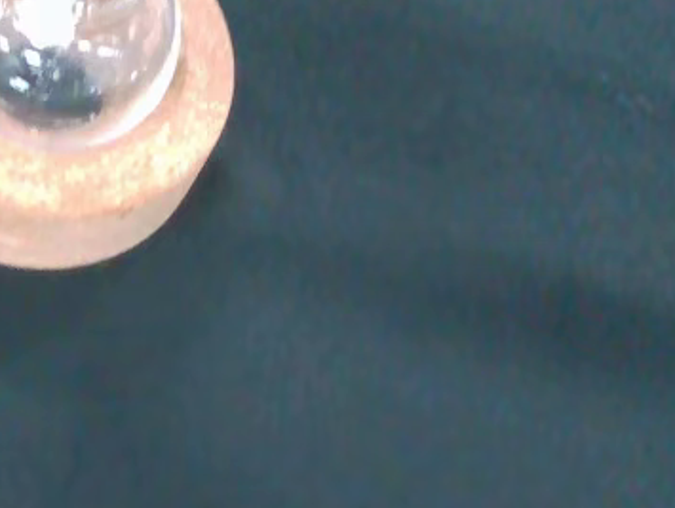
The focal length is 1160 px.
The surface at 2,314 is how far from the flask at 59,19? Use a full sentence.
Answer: distance from the flask at 59,19 to the surface at 2,314 is roughly 6.3 centimetres
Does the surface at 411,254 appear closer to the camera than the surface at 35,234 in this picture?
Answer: no
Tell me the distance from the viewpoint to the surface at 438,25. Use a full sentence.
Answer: Measured from the camera, the surface at 438,25 is 31.6 centimetres away.
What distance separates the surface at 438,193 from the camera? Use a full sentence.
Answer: Measured from the camera, the surface at 438,193 is 29.5 centimetres away.
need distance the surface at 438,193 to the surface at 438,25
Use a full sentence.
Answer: The actual distance between the surface at 438,193 and the surface at 438,25 is close to 5.0 centimetres.
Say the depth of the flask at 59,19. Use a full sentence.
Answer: Judging by eye, the flask at 59,19 is 21.8 centimetres from the camera.
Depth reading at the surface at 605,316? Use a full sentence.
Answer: The surface at 605,316 lies at roughly 30.0 centimetres from the camera.
